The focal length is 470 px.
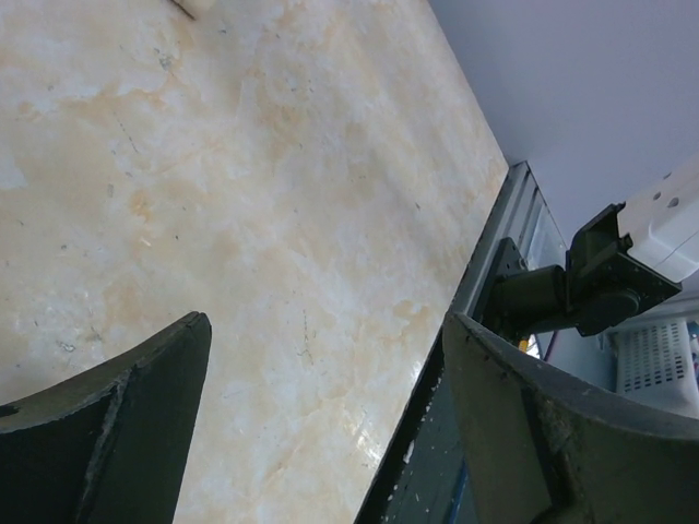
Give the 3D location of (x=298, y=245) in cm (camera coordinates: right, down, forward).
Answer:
(-3.2, -1.0, 29.1)

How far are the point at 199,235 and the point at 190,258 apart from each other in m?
0.014

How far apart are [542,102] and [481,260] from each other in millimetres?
309

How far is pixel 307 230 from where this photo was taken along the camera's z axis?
0.302 meters

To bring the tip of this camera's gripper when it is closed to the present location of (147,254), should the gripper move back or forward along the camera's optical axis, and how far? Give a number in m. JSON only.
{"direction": "forward", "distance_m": 0.062}

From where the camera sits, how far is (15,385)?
159mm

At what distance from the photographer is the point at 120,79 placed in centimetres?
22.3

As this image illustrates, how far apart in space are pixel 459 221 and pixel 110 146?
354 mm

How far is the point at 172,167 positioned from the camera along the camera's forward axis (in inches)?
9.19

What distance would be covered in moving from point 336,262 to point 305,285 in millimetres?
38

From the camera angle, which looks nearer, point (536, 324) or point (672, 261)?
point (672, 261)

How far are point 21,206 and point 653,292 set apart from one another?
0.427 metres

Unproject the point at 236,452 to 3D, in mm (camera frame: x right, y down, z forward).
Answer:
(-54, 90, 221)

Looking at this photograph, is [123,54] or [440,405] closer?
[123,54]

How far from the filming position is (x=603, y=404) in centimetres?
8.0

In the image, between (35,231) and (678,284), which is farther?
(678,284)

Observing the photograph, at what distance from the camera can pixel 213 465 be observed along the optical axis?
21.0 centimetres

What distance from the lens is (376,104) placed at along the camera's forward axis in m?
0.416

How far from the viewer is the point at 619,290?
38.9 centimetres

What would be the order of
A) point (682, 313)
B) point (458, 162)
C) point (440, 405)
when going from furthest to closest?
point (682, 313)
point (458, 162)
point (440, 405)

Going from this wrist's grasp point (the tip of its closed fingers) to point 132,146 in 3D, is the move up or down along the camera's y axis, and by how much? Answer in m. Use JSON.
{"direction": "up", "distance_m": 0.074}

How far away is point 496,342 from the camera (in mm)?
116

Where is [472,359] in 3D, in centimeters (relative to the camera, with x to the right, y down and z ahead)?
(3.1, 2.5, 12.1)

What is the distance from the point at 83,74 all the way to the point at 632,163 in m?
0.690

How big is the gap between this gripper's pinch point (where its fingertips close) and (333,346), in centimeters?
14.7

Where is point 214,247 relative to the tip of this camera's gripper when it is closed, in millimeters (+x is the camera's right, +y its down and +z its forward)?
(-62, -27, 92)

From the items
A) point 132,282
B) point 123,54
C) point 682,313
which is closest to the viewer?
point 132,282
